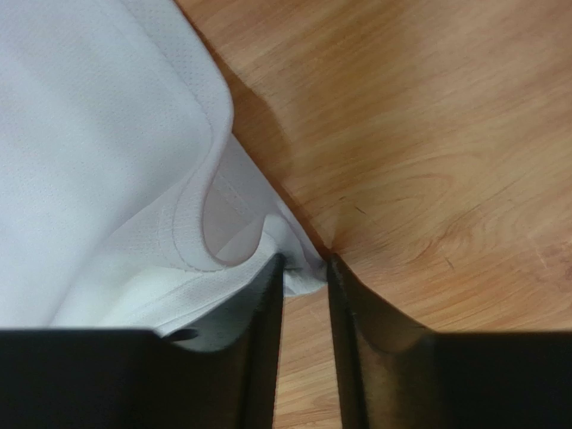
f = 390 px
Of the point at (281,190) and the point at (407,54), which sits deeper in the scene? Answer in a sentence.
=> I think the point at (281,190).
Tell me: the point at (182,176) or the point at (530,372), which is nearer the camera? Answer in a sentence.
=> Pretty sure it's the point at (530,372).
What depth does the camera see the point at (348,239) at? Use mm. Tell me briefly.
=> 142 mm or so.
